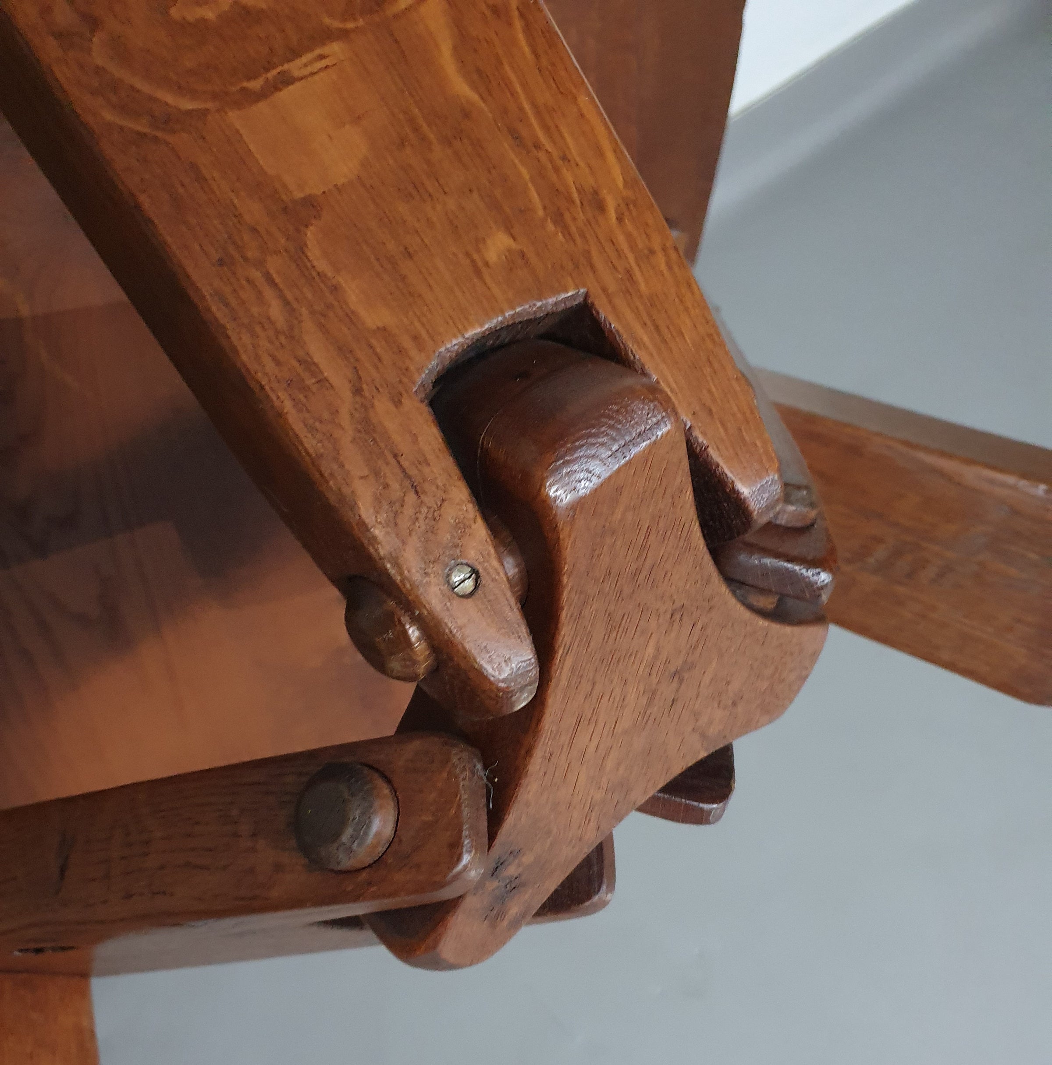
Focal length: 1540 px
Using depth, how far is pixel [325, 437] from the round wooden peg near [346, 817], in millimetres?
85 mm
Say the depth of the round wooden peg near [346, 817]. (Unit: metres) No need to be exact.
0.34 m
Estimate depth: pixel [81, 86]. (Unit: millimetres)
338 mm
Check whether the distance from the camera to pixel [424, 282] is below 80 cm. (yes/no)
Yes
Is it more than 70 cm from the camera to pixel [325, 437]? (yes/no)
No
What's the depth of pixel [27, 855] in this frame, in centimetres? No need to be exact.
39 cm
